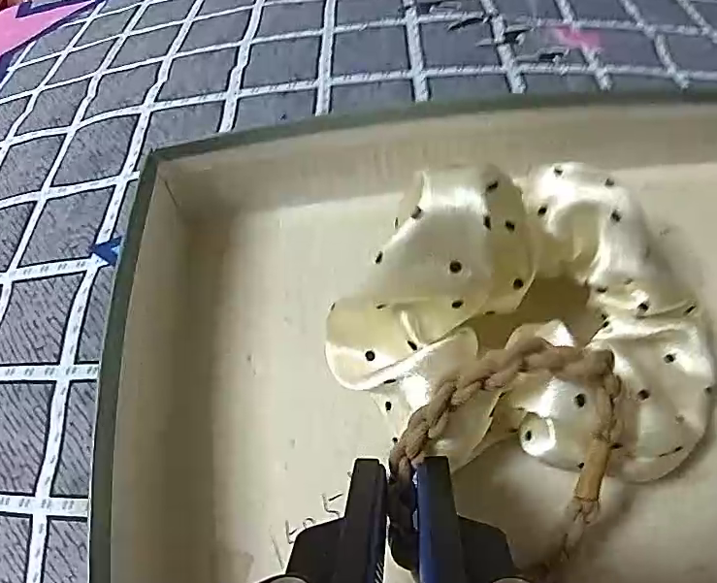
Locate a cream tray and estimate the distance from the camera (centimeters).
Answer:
[244, 261], 18.4 centimeters

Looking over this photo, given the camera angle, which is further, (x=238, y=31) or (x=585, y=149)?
(x=238, y=31)

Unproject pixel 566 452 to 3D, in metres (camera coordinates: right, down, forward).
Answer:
(0.046, 0.036, 0.125)

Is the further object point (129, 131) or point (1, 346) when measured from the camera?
point (129, 131)

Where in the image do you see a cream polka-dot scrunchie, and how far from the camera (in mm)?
(554,280), 146 mm

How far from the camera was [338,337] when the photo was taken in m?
0.13

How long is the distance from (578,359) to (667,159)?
0.351ft

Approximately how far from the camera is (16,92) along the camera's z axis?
0.929ft

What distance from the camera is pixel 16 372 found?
17.4 cm

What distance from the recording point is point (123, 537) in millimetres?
114

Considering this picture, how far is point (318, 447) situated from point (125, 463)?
48 mm

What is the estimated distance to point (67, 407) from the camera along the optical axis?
164 millimetres

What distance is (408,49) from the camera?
0.826 ft

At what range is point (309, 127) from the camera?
0.18 m

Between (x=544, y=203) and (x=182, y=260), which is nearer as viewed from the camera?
(x=544, y=203)

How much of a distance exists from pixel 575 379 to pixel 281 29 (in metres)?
0.23

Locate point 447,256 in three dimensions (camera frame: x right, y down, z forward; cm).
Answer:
(1.7, -0.7, 11.6)

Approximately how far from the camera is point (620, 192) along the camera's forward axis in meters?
0.14

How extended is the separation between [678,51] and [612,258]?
179 mm
